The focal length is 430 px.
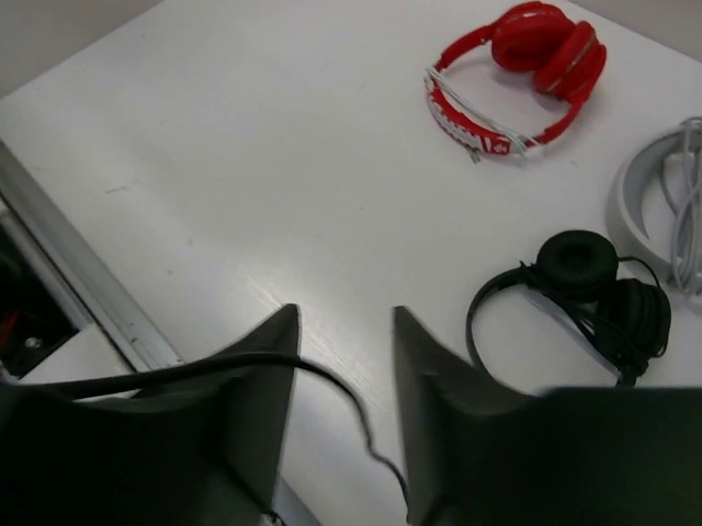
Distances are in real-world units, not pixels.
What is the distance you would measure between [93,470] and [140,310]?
1.475 feet

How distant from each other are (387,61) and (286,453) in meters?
0.490

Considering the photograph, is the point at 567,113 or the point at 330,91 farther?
the point at 330,91

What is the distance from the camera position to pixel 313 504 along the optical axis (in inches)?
14.01

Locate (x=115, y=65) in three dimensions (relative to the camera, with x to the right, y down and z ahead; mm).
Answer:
(-349, -278, 607)

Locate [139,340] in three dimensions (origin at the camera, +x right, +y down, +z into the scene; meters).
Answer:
(-0.221, 0.081, 0.429)

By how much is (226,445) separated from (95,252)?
489mm

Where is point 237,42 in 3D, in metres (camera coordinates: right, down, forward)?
(-0.176, -0.312, 0.611)

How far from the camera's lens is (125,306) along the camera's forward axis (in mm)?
446

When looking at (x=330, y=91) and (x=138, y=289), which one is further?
(x=330, y=91)

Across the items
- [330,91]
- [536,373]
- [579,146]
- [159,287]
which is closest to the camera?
[536,373]

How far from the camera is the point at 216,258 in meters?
0.463

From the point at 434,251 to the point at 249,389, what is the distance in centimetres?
38.1

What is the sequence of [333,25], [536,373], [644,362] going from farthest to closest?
[333,25] > [536,373] > [644,362]

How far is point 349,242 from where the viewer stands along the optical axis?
461 mm

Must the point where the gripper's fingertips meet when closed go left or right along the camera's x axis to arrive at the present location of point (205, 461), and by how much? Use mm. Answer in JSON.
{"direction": "left", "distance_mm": 16}

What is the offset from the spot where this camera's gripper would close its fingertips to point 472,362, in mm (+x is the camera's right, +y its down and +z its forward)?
(109, 76, 249)

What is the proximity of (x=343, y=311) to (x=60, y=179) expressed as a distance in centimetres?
39.5

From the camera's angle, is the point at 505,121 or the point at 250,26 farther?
the point at 250,26

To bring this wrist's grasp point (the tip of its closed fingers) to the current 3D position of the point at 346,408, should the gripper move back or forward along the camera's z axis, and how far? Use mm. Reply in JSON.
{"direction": "forward", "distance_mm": 238}

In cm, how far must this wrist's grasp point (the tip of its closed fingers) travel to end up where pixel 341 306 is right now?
28.2

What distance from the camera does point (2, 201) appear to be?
0.521 meters

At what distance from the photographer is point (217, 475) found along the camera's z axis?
6.6 cm

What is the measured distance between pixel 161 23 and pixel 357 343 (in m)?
0.573

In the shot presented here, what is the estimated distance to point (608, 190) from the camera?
1.543 ft

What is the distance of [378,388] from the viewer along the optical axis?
393 mm

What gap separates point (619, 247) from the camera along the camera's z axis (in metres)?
0.422
